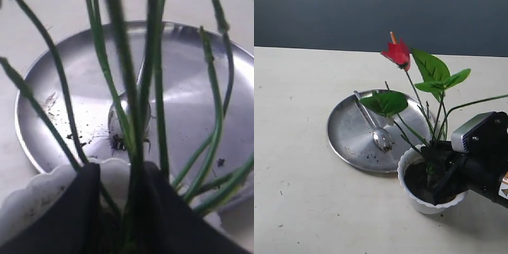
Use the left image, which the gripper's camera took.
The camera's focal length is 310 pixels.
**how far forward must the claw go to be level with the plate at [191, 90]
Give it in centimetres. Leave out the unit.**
20.3

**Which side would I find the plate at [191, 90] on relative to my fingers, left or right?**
right

